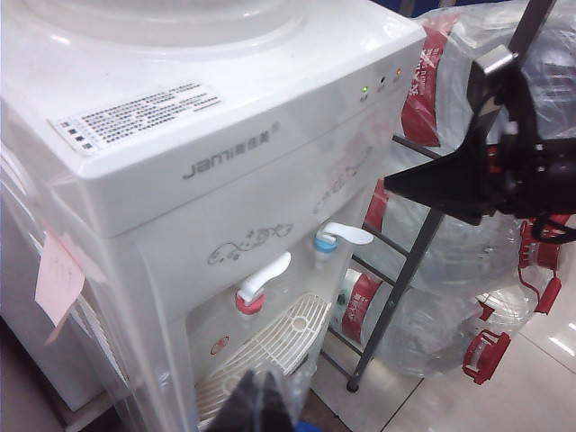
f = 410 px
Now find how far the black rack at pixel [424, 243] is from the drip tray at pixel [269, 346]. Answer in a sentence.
The straight-line distance between the drip tray at pixel [269, 346] and the black rack at pixel [424, 243] is 11.6 inches.
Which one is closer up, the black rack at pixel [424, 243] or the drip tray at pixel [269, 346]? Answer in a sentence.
Looking at the black rack at pixel [424, 243] and the drip tray at pixel [269, 346], the camera sits closer to the drip tray.
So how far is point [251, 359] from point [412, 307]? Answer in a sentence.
The distance separating point [251, 359] and point [412, 307] is roughly 19.4 inches.
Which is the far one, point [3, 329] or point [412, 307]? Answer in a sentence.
Comparing point [412, 307] and point [3, 329], the more distant object is point [412, 307].
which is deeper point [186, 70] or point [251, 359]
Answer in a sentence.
Comparing how far point [186, 70] and point [251, 359] are from the camera, the farther is point [251, 359].
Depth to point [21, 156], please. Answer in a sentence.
The distance from the camera to point [21, 156] is 9.8 inches.
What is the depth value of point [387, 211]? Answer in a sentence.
Point [387, 211] has a depth from the camera of 30.5 inches.
